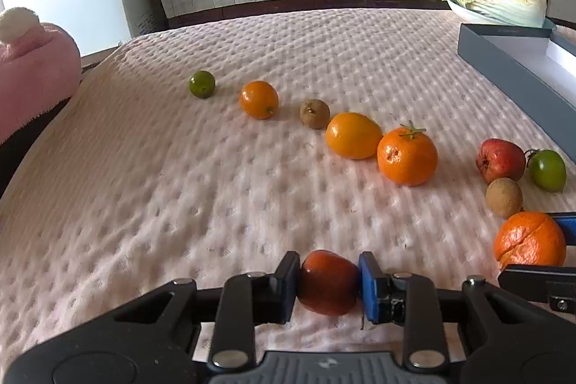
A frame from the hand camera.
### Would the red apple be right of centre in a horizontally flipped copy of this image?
no

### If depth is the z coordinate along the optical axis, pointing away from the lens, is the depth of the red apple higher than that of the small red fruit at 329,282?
yes

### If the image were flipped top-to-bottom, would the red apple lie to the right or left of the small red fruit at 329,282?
right

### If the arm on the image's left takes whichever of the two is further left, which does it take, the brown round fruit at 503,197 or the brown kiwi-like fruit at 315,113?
the brown kiwi-like fruit

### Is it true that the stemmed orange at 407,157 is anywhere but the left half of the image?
yes

